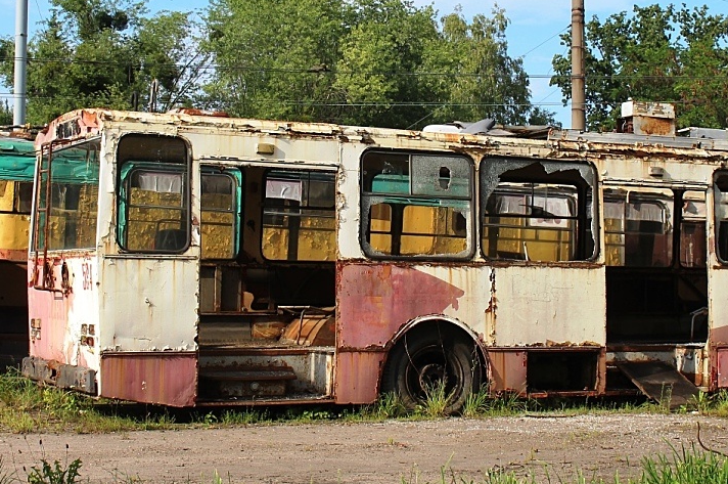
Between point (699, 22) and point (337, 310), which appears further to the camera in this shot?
point (699, 22)

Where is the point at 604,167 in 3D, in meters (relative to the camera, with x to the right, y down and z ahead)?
(2.60, -0.81, 13.66)

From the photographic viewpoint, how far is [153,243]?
38.0 ft

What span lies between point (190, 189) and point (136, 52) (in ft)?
124

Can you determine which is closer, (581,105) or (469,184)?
(469,184)

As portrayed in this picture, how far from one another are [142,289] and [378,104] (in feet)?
169

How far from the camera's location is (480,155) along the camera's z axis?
13113 mm

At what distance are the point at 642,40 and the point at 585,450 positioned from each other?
4523cm

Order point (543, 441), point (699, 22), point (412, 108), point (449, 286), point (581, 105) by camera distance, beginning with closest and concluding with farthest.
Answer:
point (543, 441) → point (449, 286) → point (581, 105) → point (699, 22) → point (412, 108)

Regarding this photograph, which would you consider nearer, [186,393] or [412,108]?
[186,393]

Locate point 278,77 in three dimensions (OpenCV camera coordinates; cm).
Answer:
(-436, -842, 6516)

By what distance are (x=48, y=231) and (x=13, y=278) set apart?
289 centimetres

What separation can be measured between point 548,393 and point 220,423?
3.58 m

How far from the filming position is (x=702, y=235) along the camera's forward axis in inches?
588

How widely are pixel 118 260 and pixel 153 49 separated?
1569 inches

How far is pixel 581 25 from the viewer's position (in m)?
24.7

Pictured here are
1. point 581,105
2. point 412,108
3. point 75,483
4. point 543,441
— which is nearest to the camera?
point 75,483

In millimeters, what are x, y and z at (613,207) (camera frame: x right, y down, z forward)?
(3064, -424, 15499)

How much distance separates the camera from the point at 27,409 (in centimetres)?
1239

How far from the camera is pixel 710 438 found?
1089 centimetres

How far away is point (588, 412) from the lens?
12.9 metres

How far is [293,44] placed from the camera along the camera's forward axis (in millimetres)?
67091

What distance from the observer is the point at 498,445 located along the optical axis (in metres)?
10.3
